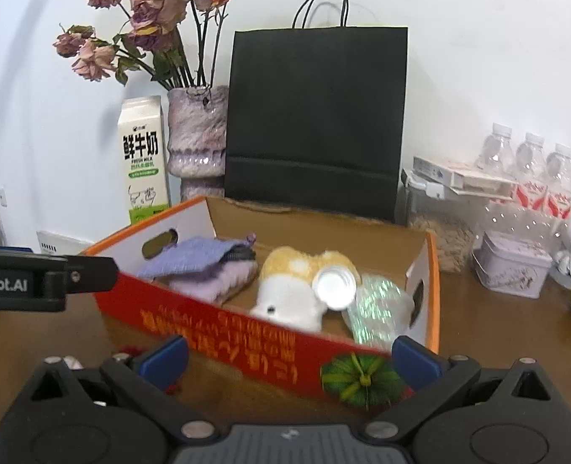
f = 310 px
pixel (74, 303) depth estimate - 306 mm
pixel (500, 374) depth estimate - 69 mm
pixel (88, 141) z-depth - 688 mm
